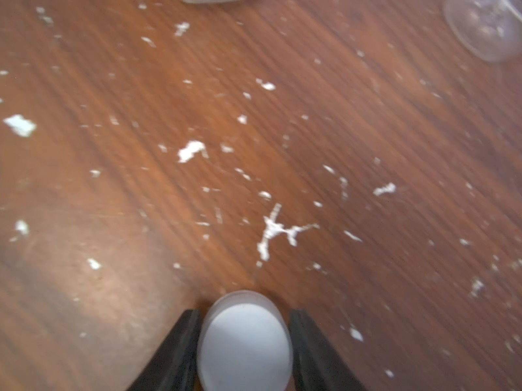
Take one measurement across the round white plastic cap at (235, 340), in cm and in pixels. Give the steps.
Physical size ≈ 3.4 cm
Edges: (199, 340), (290, 340)
Apparent size = 290 − 199 = 91 px
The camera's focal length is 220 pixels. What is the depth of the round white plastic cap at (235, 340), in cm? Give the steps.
Distance = focal length × physical size / apparent size = 220 × 3.4 / 91 = 8.2 cm
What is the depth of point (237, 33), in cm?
13.5
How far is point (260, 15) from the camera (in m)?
0.14
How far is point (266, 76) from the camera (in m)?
0.13
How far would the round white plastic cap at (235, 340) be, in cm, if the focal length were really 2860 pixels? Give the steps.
Distance = focal length × physical size / apparent size = 2860 × 3.4 / 91 = 106.9 cm
